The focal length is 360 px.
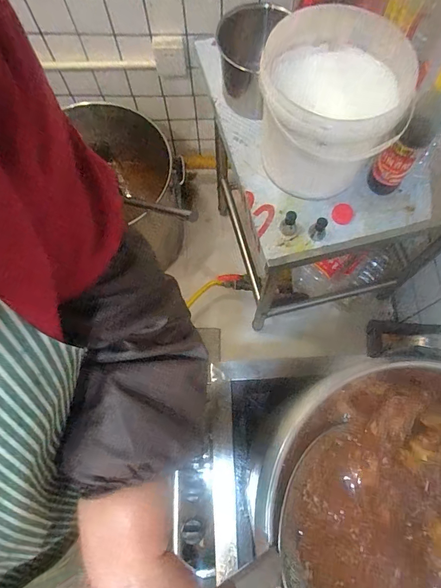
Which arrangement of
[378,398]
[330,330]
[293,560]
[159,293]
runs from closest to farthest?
1. [159,293]
2. [293,560]
3. [378,398]
4. [330,330]

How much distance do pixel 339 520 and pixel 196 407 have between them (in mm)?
339

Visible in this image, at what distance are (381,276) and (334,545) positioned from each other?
3.282 feet

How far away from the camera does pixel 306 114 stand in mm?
545

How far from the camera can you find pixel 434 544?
18.80 inches

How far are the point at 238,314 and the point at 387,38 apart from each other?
1.01m

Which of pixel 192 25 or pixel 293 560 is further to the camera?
pixel 192 25

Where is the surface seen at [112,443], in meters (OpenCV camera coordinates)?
(-0.077, 0.109, 0.262)

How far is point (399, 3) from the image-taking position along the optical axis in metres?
0.72

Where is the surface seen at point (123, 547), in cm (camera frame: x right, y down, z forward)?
(-6.9, 18.4, 25.8)

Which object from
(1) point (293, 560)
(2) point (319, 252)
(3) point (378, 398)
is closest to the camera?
(1) point (293, 560)

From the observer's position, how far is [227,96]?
0.83 m

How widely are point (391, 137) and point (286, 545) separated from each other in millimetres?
621

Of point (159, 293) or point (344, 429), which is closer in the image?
point (159, 293)

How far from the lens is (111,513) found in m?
0.27

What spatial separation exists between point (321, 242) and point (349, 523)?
1.554 feet

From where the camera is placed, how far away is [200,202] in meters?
1.54

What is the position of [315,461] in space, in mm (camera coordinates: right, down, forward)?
(143, 248, 515)

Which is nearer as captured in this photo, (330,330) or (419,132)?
(419,132)

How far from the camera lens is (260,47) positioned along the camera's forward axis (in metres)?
0.84

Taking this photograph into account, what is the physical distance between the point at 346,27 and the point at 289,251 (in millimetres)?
379

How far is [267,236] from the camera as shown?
2.328ft

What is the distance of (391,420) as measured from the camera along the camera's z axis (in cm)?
51.8
